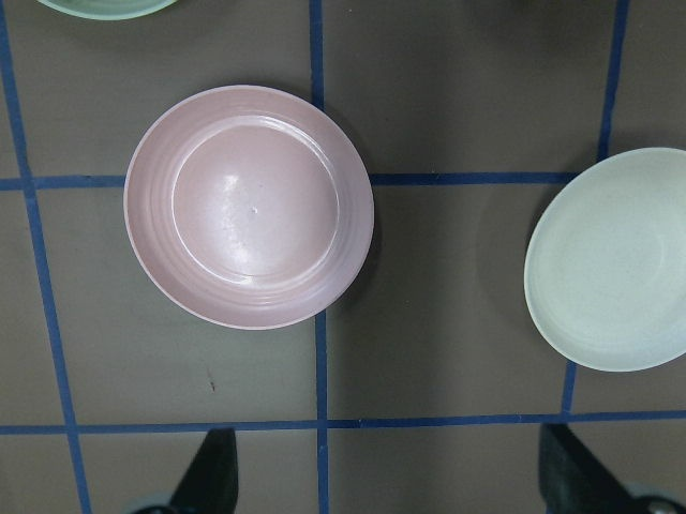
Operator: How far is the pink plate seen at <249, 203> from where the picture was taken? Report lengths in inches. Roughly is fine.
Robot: approx. 17 in
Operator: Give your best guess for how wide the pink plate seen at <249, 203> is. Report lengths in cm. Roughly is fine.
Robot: approx. 21 cm
